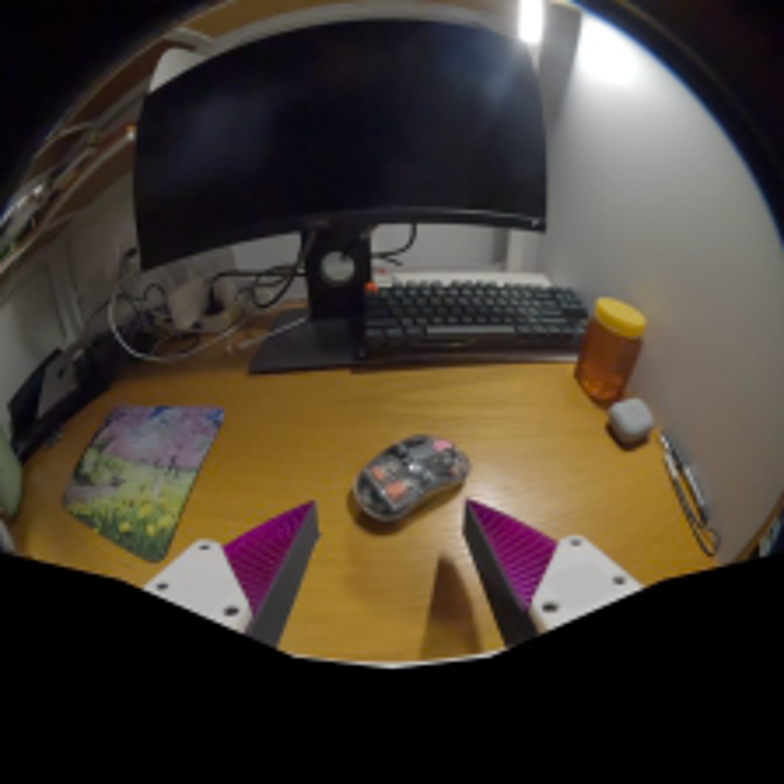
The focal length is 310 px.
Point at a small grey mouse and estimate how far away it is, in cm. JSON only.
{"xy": [411, 470], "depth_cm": 23.4}
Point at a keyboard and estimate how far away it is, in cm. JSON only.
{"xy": [435, 323], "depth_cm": 37.7}
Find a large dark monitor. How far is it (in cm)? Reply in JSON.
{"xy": [330, 134], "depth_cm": 24.1}
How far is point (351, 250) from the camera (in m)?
0.418
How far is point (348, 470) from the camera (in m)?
0.273
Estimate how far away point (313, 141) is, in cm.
24.4
